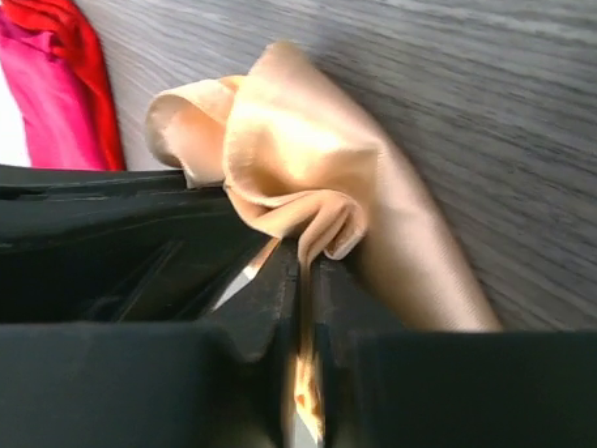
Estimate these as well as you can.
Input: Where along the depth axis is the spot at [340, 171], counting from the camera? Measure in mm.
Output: 119
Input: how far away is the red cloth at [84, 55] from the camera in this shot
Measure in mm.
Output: 325
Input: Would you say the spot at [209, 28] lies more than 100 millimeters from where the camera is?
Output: yes
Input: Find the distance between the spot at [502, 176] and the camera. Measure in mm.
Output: 98
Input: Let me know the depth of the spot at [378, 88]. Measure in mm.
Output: 120
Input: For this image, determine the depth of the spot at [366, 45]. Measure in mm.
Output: 119
